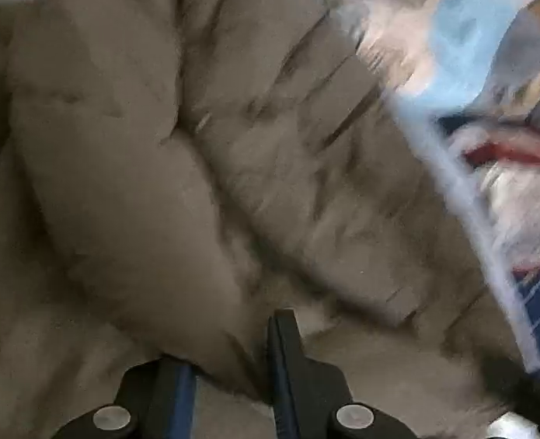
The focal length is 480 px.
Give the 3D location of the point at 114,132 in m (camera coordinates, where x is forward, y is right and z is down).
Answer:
(0.135, -0.046, -0.026)

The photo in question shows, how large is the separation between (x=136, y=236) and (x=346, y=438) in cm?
7.6

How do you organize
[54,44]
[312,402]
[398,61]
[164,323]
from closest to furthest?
[312,402] → [164,323] → [54,44] → [398,61]

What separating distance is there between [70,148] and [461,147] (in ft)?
2.441

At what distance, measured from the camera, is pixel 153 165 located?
13.5 cm

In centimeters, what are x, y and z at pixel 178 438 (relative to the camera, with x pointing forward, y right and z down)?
(8.0, -1.6, 4.0)

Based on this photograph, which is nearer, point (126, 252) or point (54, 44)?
point (126, 252)

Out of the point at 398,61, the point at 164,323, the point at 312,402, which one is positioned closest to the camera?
the point at 312,402

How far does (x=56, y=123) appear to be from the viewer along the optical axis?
0.132 metres

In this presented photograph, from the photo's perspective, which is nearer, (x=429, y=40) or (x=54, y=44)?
(x=54, y=44)

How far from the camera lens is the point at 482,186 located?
2.365 feet

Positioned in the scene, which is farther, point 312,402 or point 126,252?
point 126,252

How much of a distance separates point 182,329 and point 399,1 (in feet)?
2.010

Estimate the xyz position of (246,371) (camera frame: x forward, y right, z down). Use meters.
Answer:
(0.106, -0.005, 0.035)

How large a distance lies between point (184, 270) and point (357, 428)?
6.1 centimetres

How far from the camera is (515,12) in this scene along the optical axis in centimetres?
63.1

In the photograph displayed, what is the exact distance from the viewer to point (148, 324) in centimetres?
11.4

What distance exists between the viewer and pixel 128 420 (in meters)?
0.075

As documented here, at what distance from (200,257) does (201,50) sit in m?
0.091

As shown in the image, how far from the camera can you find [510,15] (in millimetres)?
628

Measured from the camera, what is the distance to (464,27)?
60.9cm

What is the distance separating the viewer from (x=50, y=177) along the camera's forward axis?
13.0 cm
